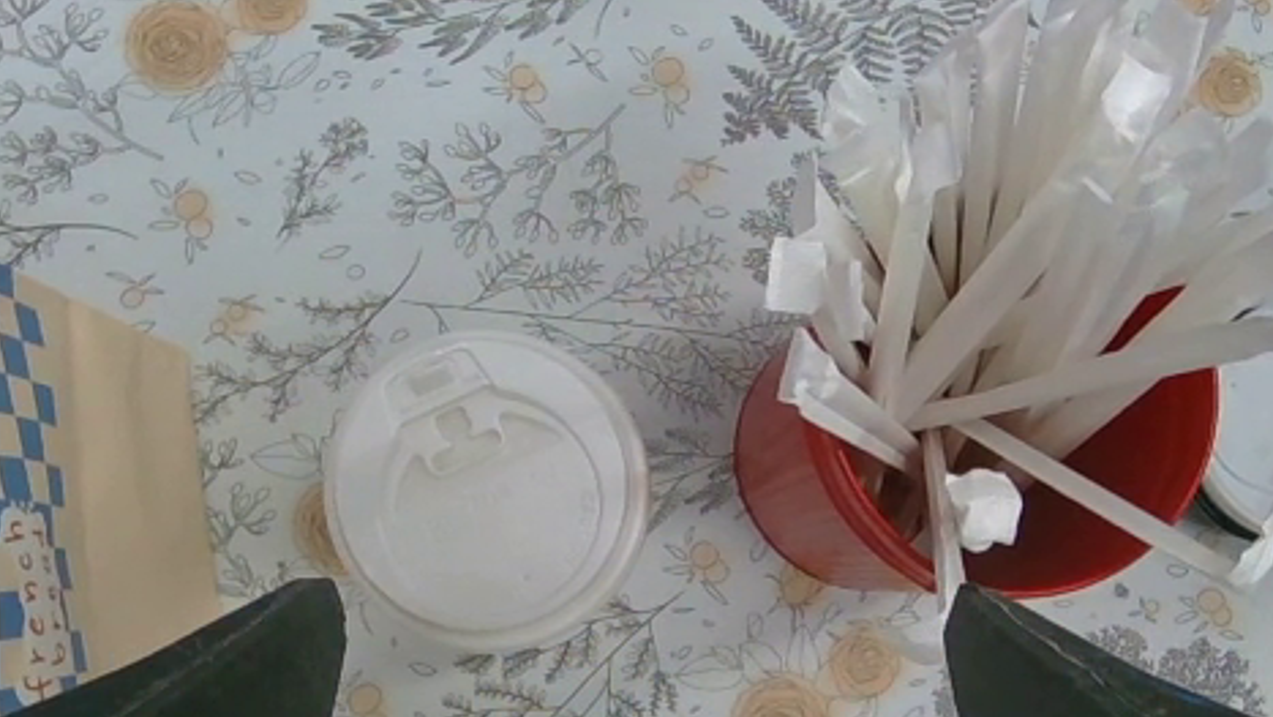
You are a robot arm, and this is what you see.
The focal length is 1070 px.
Which way, left or right, should the view swing so the shot moves off the white lid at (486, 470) and onto the red cup? Answer: right
Which side of the white lid needs a block so the red cup can't slide sideways into it, left or right, from the camera's view? Answer: right
